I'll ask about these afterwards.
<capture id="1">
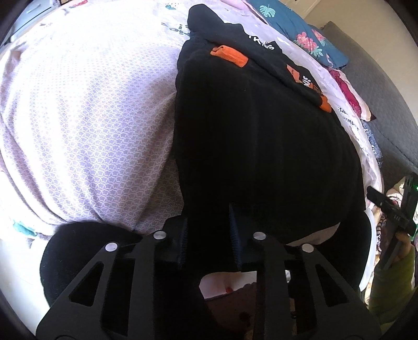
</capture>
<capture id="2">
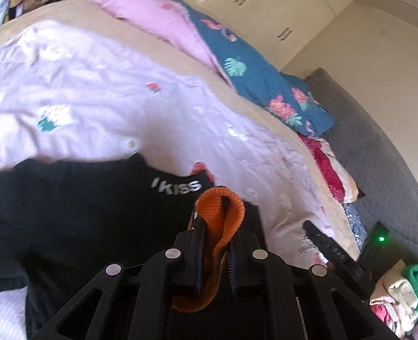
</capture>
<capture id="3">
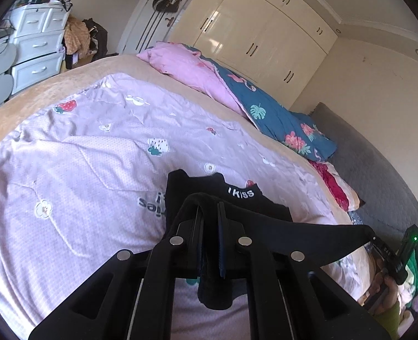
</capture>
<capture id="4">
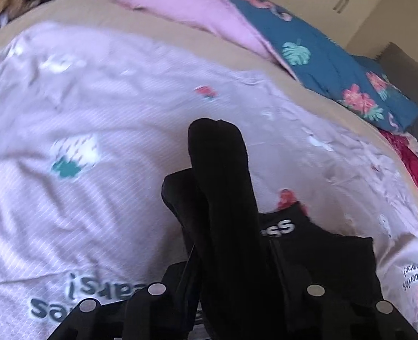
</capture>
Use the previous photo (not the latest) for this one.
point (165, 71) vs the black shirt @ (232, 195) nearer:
the black shirt @ (232, 195)
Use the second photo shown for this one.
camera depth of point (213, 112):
57 cm
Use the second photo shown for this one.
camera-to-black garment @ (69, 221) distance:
17 cm
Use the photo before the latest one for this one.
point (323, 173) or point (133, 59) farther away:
point (323, 173)
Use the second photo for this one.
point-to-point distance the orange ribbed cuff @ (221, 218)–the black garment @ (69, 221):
19 cm
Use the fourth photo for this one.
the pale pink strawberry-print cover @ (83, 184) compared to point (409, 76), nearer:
the pale pink strawberry-print cover @ (83, 184)
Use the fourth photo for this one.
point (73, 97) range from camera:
30 cm
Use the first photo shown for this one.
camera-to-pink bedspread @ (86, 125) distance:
9 cm
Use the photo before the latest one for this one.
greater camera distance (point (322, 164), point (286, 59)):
point (286, 59)
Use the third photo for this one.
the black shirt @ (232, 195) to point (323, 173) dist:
124 cm
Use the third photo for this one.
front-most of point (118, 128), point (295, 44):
point (118, 128)
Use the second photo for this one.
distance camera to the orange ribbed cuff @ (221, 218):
10 cm
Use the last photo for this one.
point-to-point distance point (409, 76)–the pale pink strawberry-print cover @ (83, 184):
210 cm
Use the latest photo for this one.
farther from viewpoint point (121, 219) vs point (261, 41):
point (261, 41)
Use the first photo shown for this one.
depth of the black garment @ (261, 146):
14 cm
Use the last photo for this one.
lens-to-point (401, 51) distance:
131 cm
